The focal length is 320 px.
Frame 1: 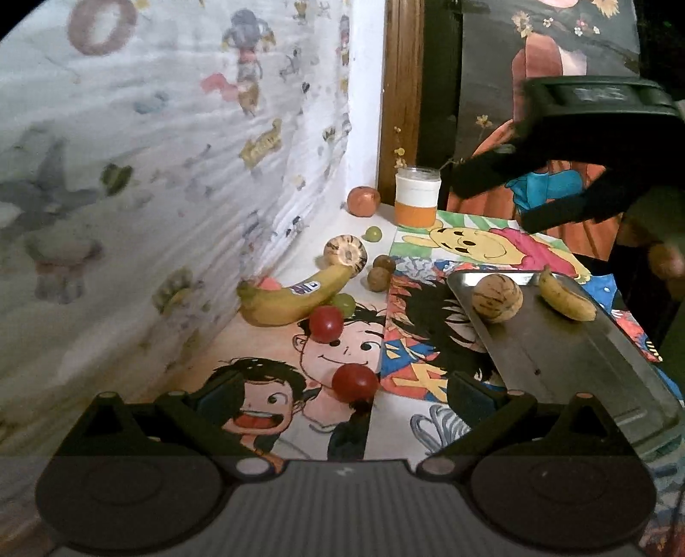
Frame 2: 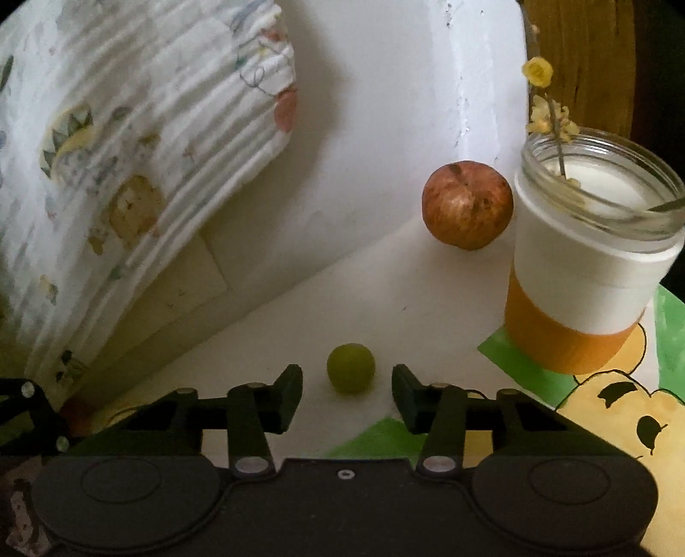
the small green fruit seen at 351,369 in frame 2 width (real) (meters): 0.026
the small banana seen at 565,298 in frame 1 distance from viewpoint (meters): 0.317
